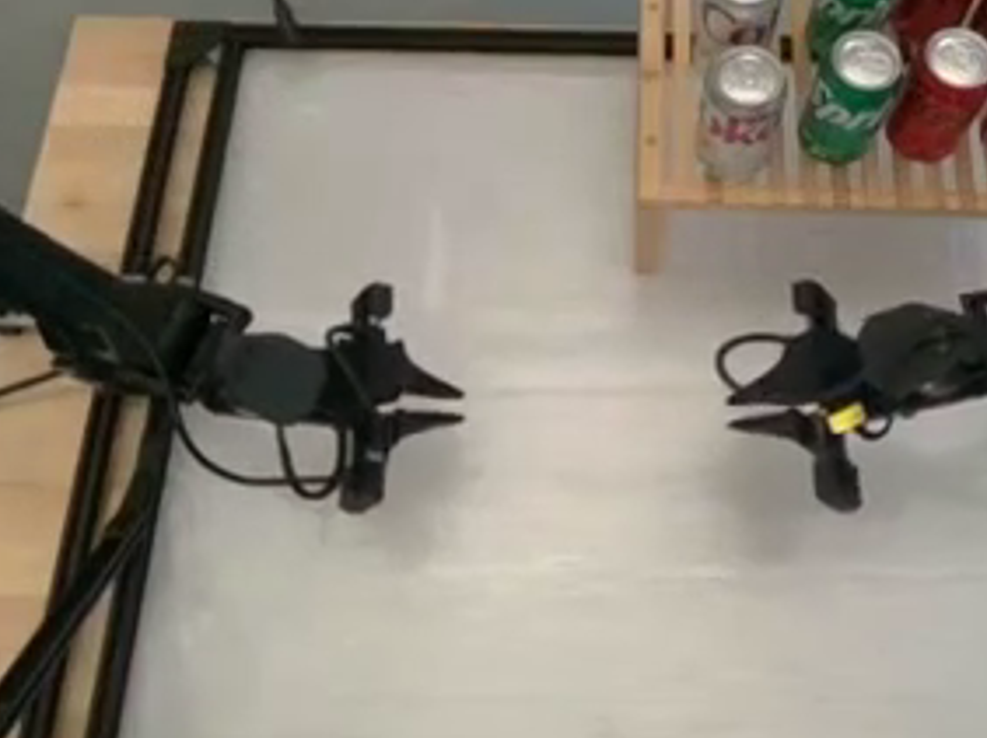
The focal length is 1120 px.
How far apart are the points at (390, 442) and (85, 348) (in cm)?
25.5
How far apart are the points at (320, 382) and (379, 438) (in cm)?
6.5
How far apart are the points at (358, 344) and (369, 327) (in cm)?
1.6
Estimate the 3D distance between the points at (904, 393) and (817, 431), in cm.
7.7
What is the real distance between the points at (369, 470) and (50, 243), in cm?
28.2
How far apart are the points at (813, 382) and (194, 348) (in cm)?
46.0
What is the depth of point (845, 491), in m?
0.826
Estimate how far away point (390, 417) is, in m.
0.893
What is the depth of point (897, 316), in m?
0.776
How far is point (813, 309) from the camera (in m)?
0.899
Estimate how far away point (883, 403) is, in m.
0.849
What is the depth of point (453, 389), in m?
0.944
